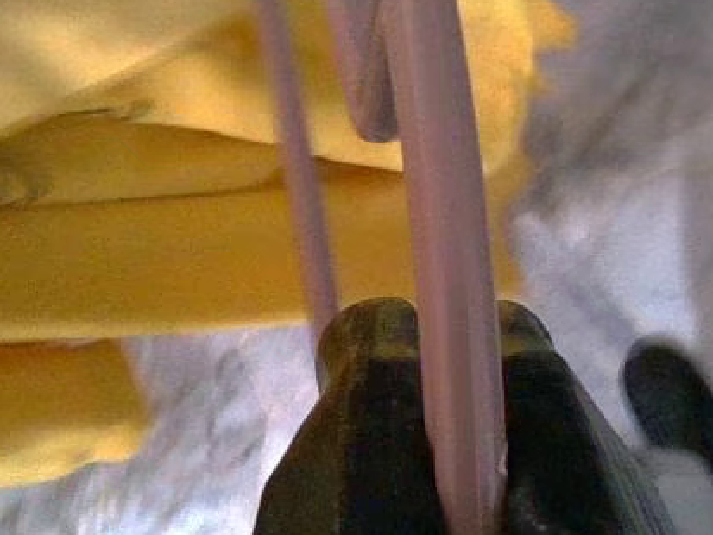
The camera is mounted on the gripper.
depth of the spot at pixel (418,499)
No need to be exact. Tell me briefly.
About 6 cm.

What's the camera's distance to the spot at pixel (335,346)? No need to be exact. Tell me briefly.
8 cm or so.

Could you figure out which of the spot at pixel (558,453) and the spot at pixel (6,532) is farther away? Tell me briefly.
The farther one is the spot at pixel (6,532).

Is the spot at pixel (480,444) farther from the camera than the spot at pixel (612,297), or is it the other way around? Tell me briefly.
The spot at pixel (612,297) is farther.

